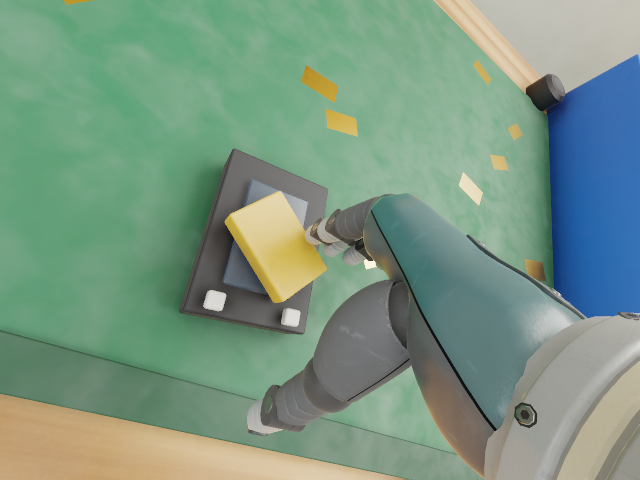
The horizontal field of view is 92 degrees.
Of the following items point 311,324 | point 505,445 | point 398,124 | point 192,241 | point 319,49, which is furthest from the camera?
point 398,124

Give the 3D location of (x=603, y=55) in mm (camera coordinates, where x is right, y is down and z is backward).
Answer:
(2057, -1339, -2245)

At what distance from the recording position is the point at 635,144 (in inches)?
19.12

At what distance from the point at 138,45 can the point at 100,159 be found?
4.32 inches

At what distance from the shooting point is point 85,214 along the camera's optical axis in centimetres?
21.2

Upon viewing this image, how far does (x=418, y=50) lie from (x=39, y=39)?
1.480ft

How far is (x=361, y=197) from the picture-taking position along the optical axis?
340mm

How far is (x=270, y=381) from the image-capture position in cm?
24.5

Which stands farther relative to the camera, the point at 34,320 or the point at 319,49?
the point at 319,49

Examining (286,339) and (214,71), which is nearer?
(286,339)

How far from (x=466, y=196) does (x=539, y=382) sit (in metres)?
0.425

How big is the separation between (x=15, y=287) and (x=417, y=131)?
429mm

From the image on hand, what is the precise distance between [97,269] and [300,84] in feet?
0.858

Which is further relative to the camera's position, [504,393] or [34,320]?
[34,320]

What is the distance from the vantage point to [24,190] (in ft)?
0.653

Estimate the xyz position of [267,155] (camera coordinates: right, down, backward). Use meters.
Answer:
(-0.050, -0.080, -0.294)

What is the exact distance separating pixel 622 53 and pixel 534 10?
72.7cm

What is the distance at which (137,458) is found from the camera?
0.198 meters

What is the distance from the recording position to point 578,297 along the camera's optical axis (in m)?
0.460

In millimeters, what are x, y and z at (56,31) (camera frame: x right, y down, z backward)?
(-196, -155, -231)

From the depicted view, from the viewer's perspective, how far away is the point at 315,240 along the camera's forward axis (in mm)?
212

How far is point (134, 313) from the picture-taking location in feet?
0.696

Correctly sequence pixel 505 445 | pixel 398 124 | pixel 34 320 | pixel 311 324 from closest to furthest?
pixel 505 445, pixel 34 320, pixel 311 324, pixel 398 124
